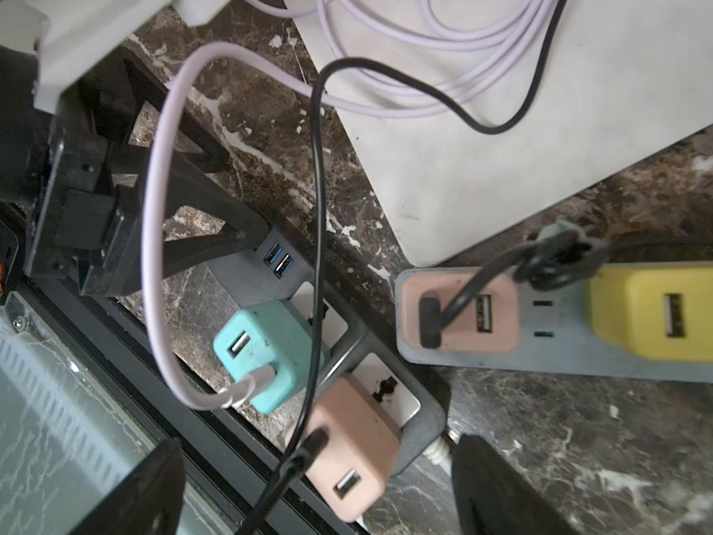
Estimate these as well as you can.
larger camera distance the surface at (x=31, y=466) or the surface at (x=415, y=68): The surface at (x=31, y=466)
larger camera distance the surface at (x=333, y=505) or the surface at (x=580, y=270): The surface at (x=333, y=505)
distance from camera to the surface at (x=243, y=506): 23.9 cm
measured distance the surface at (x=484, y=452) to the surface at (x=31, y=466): 39.6 cm
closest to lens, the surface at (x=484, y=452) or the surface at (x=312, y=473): The surface at (x=484, y=452)
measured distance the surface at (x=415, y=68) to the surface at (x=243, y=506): 27.9 cm
